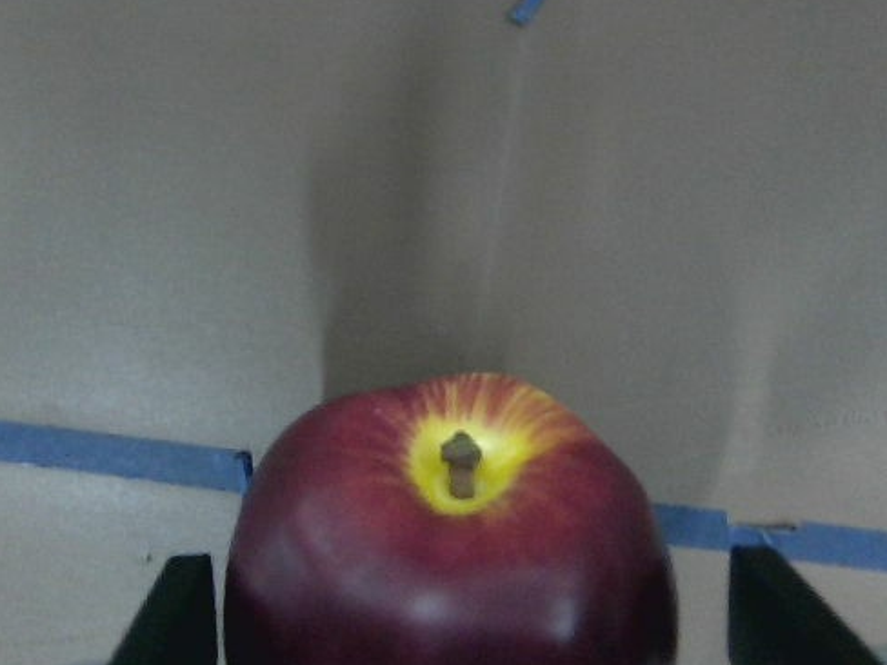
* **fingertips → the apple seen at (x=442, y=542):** 4.5cm
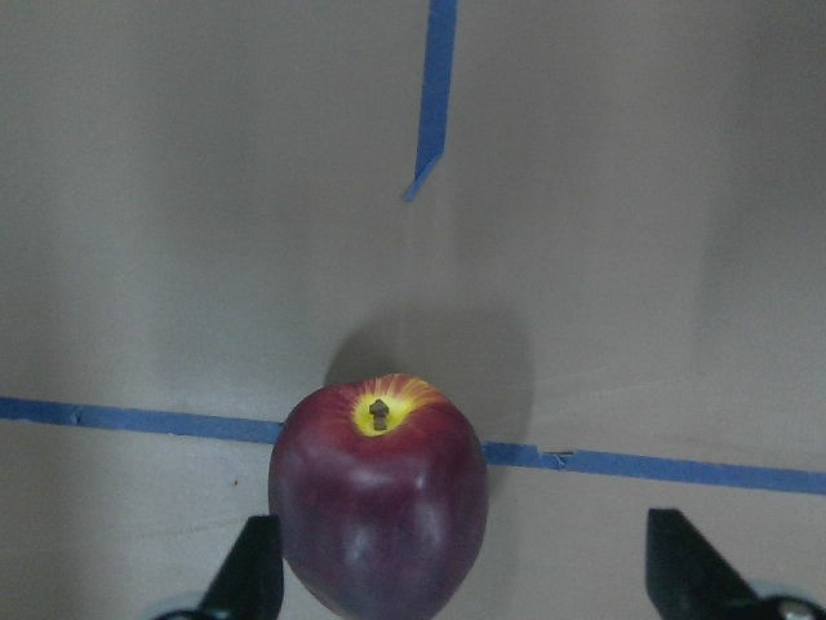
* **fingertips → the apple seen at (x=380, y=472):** 3.3cm
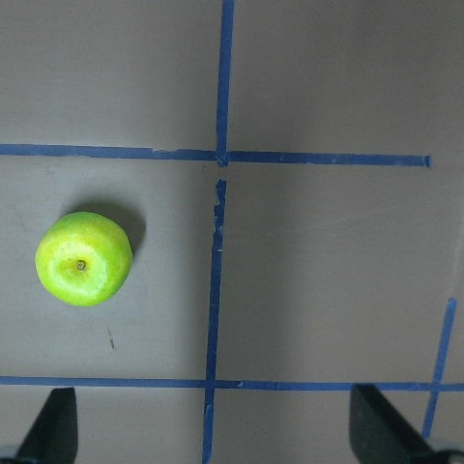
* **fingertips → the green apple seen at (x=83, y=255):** 22.8cm
